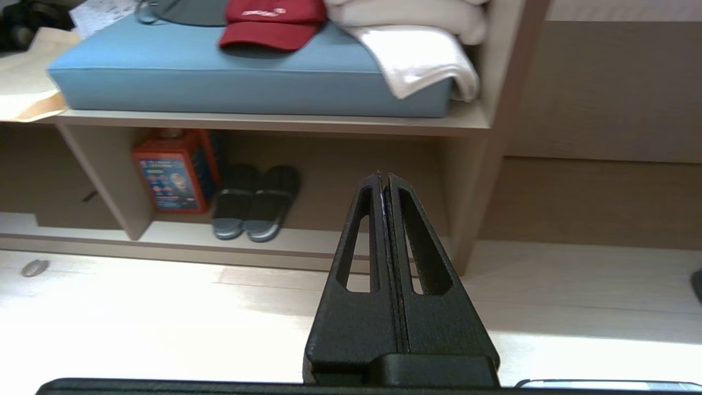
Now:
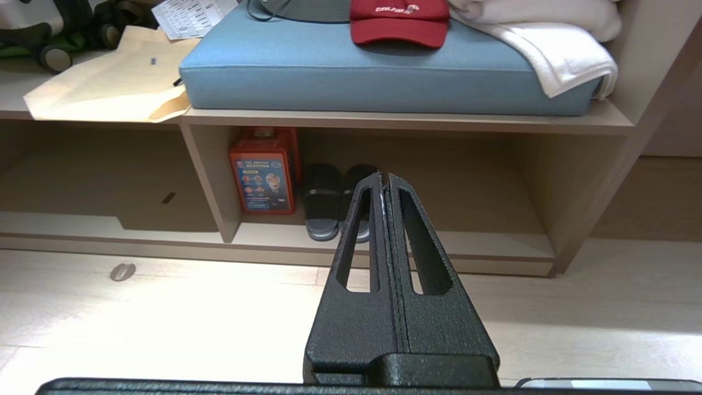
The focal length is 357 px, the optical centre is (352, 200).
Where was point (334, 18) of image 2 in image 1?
[215, 21]
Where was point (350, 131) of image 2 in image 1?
[282, 133]
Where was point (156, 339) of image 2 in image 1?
[50, 333]
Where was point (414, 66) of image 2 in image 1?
[268, 68]
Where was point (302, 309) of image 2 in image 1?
[200, 306]
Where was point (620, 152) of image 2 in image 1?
[483, 154]
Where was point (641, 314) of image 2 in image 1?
[534, 317]
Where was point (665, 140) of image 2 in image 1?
[596, 144]
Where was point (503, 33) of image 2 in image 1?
[362, 35]
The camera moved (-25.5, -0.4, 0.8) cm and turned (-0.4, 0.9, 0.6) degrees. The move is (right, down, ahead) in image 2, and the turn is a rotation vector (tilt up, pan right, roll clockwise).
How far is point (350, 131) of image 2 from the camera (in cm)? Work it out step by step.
Match in image 1: (282, 133)
Lens distortion: small
Corrected for the turn = (282, 133) rotated by (0.4, -0.9, -0.6) degrees = (275, 131)
Parallax in x = 275 - 350 = -75 px
Pixels from centre = 275 - 352 = -77 px
Depth = (focal length * move right - pixels from centre * move ahead) / parallax = (357 * (-25.5) - (-77) * 0.8) / (-75) = (-9103.5 - (-61.6)) / (-75) = -9041.9 / (-75) = 120.6 cm
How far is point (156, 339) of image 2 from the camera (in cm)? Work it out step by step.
Match in image 1: (50, 333)
Lens distortion: small
Corrected for the turn = (50, 333) rotated by (0.4, -0.9, -0.6) degrees = (42, 335)
Parallax in x = 42 - 156 = -114 px
Pixels from centre = 42 - 352 = -310 px
Depth = (focal length * move right - pixels from centre * move ahead) / parallax = (357 * (-25.5) - (-310) * 0.8) / (-114) = (-9103.5 - (-248)) / (-114) = -8855.5 / (-114) = 77.7 cm
